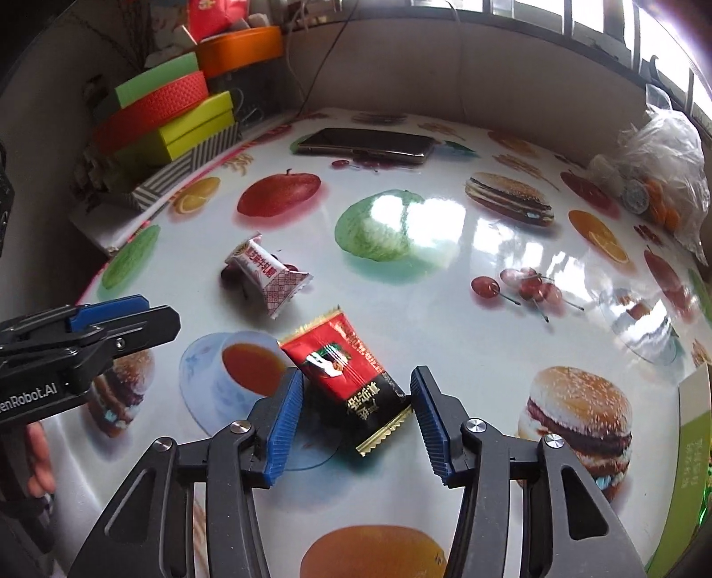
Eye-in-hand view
### How far back from the lens is the red-and-black snack packet at x=349, y=383?
about 11.4 cm

### The surface at x=395, y=321 — depth?
about 14.9 cm

### Determine whether the surface at x=495, y=282 is positioned at a distance of less than 8 cm from the camera. True or false?
false

### When you look at this picture and think about how far things are from the camera, which would you say is nearer, the surface at x=353, y=480 or the surface at x=275, y=433?
the surface at x=275, y=433

### I want the one farther from the camera, the surface at x=336, y=436 or the surface at x=200, y=205.
the surface at x=200, y=205

### Range to the surface at x=285, y=398?
about 9.4 cm

### From the red-and-black snack packet at x=349, y=383, how far is the surface at x=285, y=398?
about 3.1 cm

